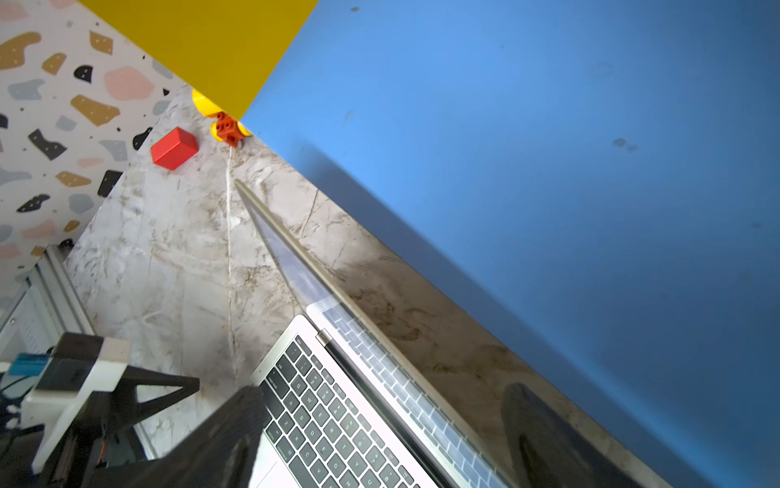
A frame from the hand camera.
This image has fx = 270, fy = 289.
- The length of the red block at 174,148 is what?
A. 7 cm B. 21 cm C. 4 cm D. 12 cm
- A
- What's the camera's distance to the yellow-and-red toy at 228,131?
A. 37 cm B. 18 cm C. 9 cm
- A
